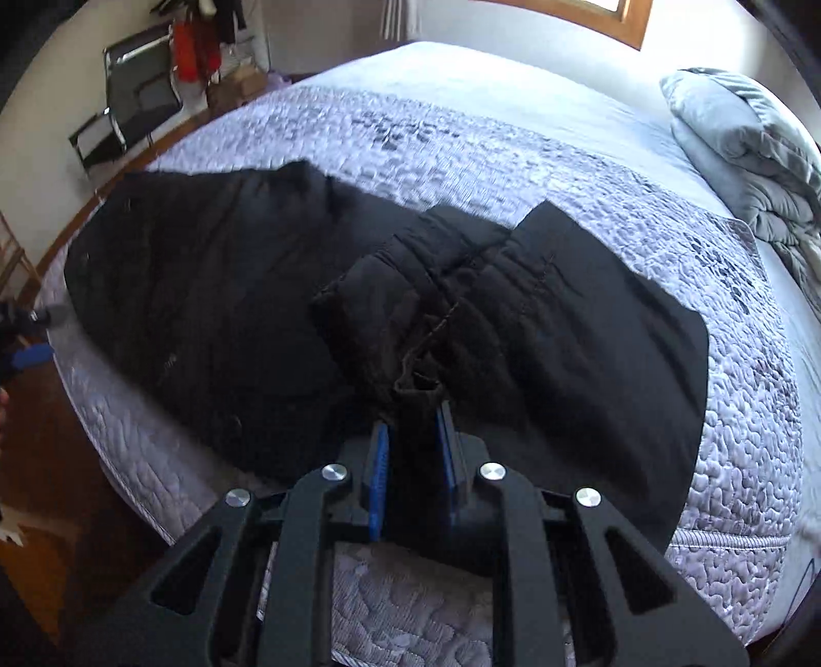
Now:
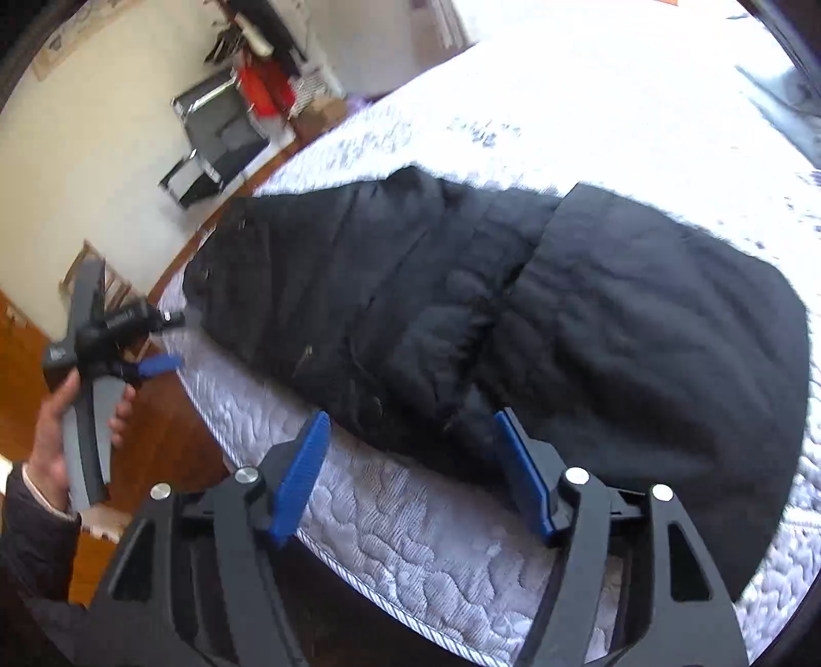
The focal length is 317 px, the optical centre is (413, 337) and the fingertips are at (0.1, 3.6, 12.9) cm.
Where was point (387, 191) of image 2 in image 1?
[272, 186]
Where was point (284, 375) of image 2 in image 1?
[149, 382]
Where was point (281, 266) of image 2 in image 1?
[160, 257]
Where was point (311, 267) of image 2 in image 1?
[187, 265]
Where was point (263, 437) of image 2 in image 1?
[133, 447]
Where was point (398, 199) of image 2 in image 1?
[282, 196]
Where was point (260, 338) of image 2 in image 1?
[132, 339]
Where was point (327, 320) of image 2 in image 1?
[196, 327]
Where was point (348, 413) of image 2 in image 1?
[210, 430]
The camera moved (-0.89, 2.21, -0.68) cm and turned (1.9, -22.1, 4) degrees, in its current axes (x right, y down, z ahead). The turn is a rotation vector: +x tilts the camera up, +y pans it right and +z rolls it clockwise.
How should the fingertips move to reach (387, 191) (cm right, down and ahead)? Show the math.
In image 1: (272, 186)
Lens distortion: too large to triangulate
Estimated depth ≈ 29.2 cm
Right of the camera ≈ -2.7 cm
Down from the camera ≈ -14.6 cm
From the fingertips = (right, down, depth) - fingertips = (-2.7, -14.6, 29.2) - (0.1, 3.6, 12.9) = (-2.8, -18.2, 16.3) cm
Would closing now pinch that exact spot? no
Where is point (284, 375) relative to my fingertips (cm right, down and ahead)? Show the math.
In image 1: (149, 382)
Lens distortion: too large to triangulate
Estimated depth ≈ 25.2 cm
Right of the camera ≈ -11.0 cm
Down from the camera ≈ 3.2 cm
From the fingertips = (right, down, depth) - fingertips = (-11.0, 3.2, 25.2) - (0.1, 3.6, 12.9) = (-11.1, -0.4, 12.3) cm
Would closing now pinch that exact spot? no
